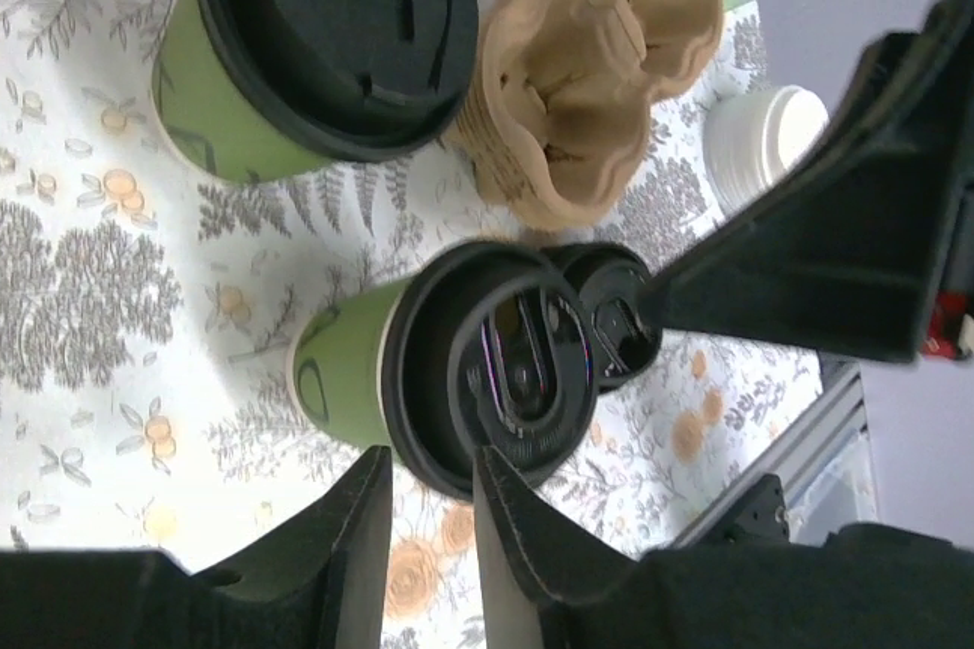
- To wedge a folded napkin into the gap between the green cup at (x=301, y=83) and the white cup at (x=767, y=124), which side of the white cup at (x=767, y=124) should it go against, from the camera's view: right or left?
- left
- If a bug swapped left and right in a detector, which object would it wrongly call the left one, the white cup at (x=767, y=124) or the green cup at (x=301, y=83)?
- the white cup
